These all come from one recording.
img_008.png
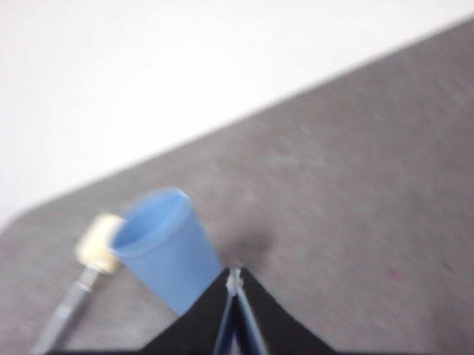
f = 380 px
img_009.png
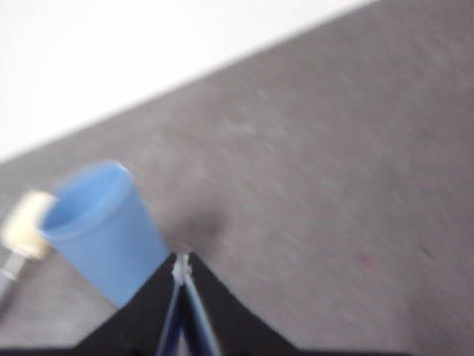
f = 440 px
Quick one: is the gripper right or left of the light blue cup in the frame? right
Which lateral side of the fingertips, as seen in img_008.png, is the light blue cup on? left
